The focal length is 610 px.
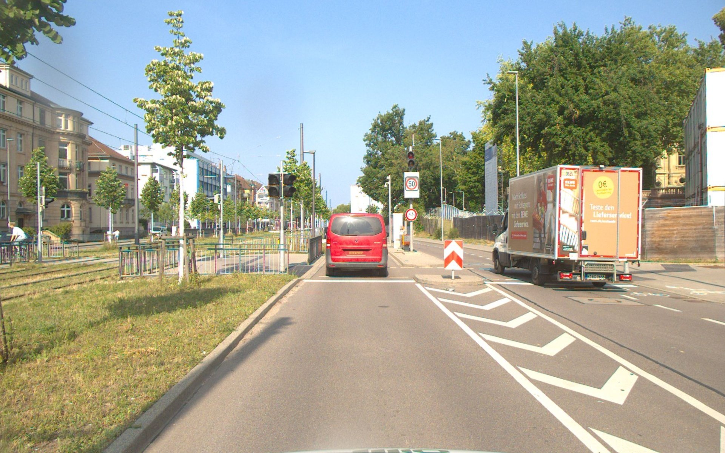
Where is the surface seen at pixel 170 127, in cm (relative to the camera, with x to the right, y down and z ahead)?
(-460, -211, 1419)

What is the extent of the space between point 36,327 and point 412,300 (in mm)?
6873

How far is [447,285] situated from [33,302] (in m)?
9.74

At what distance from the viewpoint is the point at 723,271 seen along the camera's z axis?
19691 mm

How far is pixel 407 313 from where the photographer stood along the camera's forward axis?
1075cm

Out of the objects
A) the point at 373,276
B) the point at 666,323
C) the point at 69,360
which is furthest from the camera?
the point at 373,276

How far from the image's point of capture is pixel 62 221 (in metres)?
77.5

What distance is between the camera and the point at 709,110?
3037 cm

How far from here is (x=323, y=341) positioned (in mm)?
8049

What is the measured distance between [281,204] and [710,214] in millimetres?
16800

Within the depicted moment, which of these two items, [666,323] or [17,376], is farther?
[666,323]

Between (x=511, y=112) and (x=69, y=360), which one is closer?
(x=69, y=360)

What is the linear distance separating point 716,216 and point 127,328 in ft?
75.9

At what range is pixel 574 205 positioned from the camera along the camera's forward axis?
14.9m

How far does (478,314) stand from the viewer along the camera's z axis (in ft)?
35.1

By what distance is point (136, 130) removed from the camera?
168ft

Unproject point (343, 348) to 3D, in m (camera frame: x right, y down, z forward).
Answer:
(-0.31, 1.48, 7.57)

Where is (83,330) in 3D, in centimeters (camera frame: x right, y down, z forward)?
(-389, 140, 833)

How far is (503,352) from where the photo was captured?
7.43 meters

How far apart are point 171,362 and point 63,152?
82.3 m

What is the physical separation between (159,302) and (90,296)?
3.62 meters

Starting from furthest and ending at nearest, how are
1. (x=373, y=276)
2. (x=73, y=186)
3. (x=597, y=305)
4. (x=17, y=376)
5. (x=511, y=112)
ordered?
(x=73, y=186) → (x=511, y=112) → (x=373, y=276) → (x=597, y=305) → (x=17, y=376)
